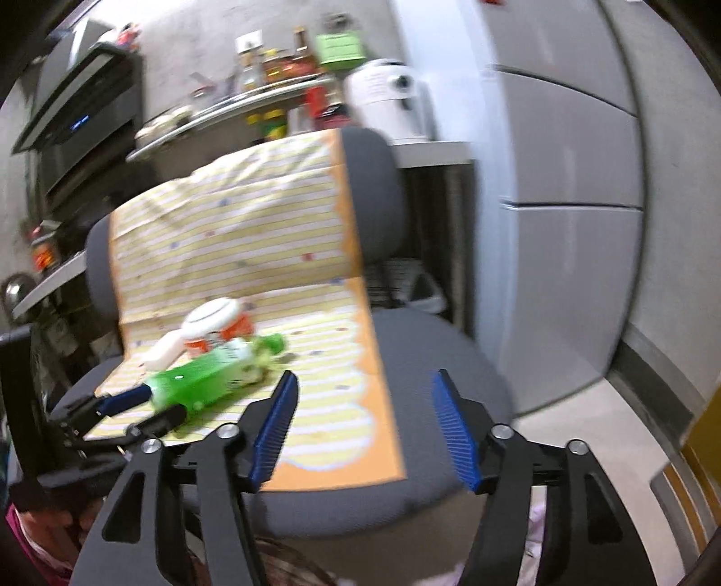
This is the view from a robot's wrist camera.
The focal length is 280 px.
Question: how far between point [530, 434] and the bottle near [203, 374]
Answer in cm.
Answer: 82.2 cm

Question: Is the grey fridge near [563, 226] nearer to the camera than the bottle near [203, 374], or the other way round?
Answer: The bottle

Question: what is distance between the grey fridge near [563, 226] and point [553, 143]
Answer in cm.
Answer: 17.3 cm

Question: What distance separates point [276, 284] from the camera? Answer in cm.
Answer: 49.1 cm

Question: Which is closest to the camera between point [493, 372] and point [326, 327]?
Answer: Point [493, 372]

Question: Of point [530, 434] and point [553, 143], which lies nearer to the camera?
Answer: Point [553, 143]

